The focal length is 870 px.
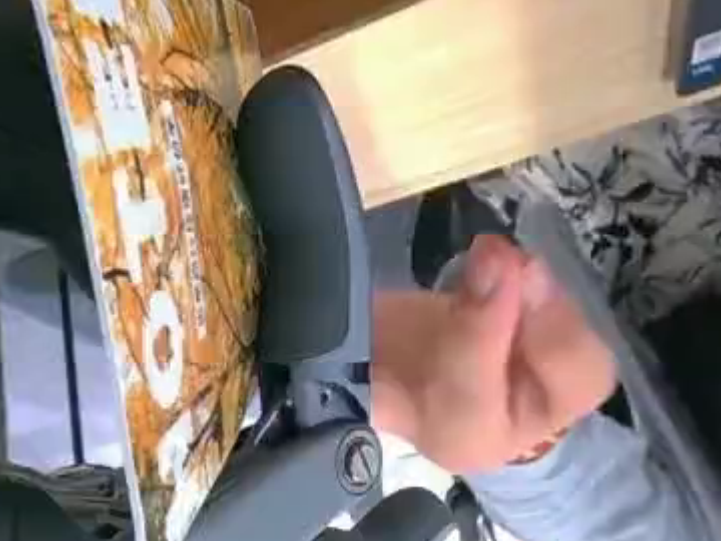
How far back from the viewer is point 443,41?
438mm

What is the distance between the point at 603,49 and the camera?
480 mm

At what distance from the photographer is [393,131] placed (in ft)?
1.652

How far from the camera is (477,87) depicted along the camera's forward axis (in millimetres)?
483
